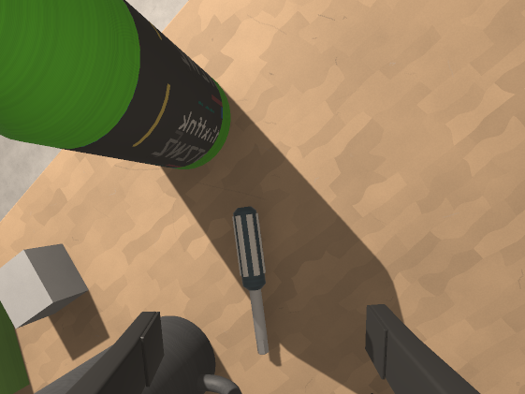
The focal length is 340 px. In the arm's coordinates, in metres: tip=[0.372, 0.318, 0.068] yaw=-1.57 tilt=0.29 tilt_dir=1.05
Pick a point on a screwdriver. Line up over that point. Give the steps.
Screwdriver: pixel (252, 266)
Where the gripper would land: (285, 295)
Error right in the image ~ -0.018 m
Error up in the image ~ 0.022 m
Image right, in the arm's axes = (cos(yaw), sin(yaw)) = (cos(-1.57), sin(-1.57)) = (0.001, -1.000)
Image up, in the arm's axes = (-sin(yaw), cos(yaw)) = (1.000, 0.001)
Move = error right * image right + error up * image up = -0.018 * (0.001, -1.000) + 0.022 * (1.000, 0.001) = (0.022, 0.018) m
Target = tip + move = (0.372, 0.318) + (0.022, 0.018) = (0.394, 0.336) m
Length of the move = sqrt(0.022**2 + 0.018**2) = 0.028 m
Lined up to begin with (within 0.02 m)? 0.028 >= 0.02, so no
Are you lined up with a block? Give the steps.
Block: pixel (37, 284)
Where the gripper would land: (285, 295)
Error right in the image ~ -0.168 m
Error up in the image ~ 0.011 m
Image right, in the arm's axes = (cos(yaw), sin(yaw)) = (cos(-1.57), sin(-1.57)) = (0.001, -1.000)
Image up, in the arm's axes = (-sin(yaw), cos(yaw)) = (1.000, 0.001)
Move = error right * image right + error up * image up = -0.168 * (0.001, -1.000) + 0.011 * (1.000, 0.001) = (0.011, 0.168) m
Target = tip + move = (0.372, 0.318) + (0.011, 0.168) = (0.383, 0.486) m
Length of the move = sqrt(0.011**2 + 0.168**2) = 0.168 m
Lined up (within 0.02 m)? 0.168 >= 0.02, so no
